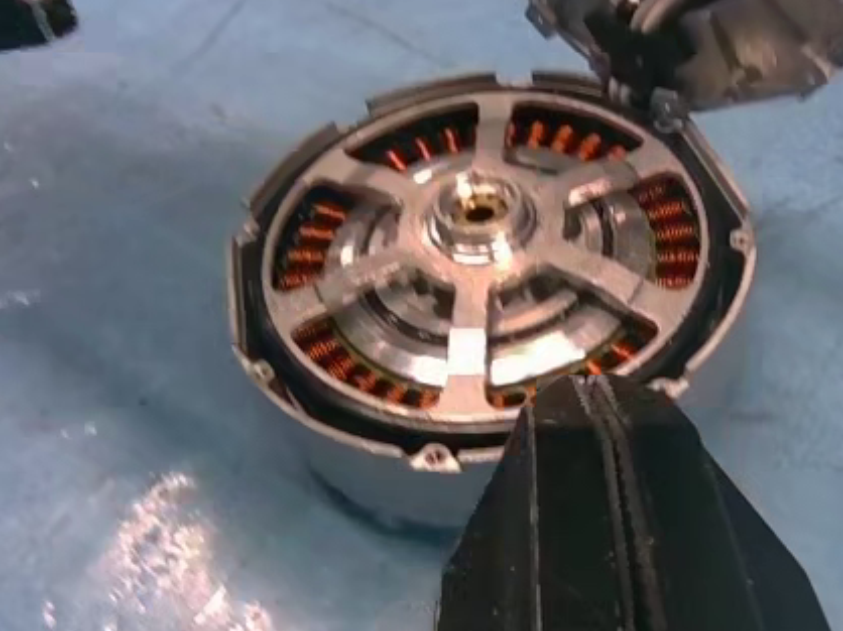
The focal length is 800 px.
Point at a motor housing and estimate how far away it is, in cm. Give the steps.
Position in the image: (487, 281)
Endpoints: (271, 400), (703, 137)
Apparent span = sqrt((703 - 271)**2 + (400 - 137)**2) = 506 px
Physical span ~ 9.1 cm
Distance from the camera = focal length * physical span / apparent span = 800 * 9.1 / 506 = 14.4 cm
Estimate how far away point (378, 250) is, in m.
0.145
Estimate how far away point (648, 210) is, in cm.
14.5
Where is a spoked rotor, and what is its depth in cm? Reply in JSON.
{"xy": [474, 230], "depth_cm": 14.1}
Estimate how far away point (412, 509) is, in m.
0.132
